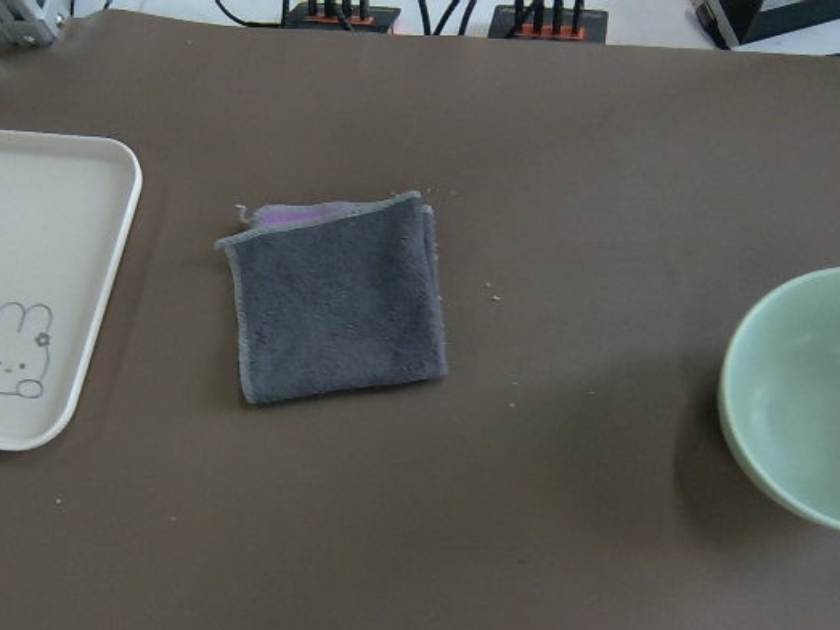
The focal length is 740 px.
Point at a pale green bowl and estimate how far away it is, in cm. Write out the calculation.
Position in the image: (805, 370)
Edge pixels: (803, 275), (803, 516)
Apparent size = 516 - 275 = 241 px
Actual size ≈ 12.1 cm
Distance = focal length × actual size / apparent size = 740 × 12.1 / 241 = 37.2 cm
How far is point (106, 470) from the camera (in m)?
0.45
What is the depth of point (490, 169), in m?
0.48
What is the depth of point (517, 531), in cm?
41.0
